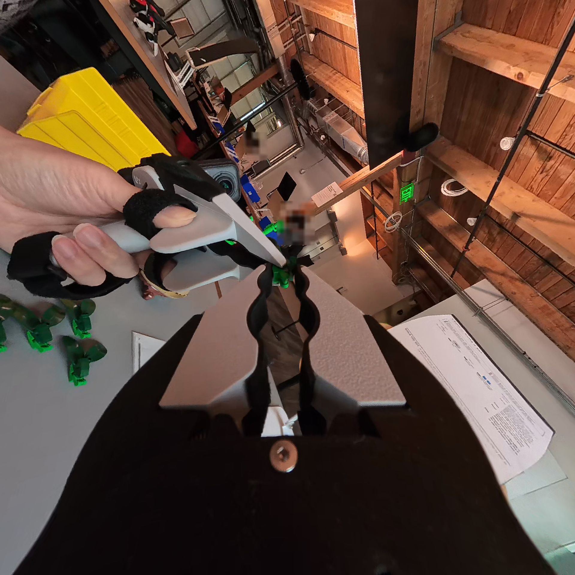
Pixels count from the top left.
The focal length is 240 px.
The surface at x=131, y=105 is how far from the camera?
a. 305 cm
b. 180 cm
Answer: a
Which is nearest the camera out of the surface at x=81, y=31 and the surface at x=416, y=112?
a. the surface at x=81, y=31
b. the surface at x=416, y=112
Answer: a
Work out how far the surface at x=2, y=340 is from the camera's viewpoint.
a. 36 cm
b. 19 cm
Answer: b
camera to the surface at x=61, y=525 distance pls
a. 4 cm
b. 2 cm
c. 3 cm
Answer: a
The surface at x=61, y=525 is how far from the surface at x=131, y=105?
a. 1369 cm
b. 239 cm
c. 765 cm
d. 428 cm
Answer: d
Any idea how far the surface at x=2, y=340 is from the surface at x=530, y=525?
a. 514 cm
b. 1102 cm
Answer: a
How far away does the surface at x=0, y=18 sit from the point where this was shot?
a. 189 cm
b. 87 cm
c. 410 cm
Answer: b
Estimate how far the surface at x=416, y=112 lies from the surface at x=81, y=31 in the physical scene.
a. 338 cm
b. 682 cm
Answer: a
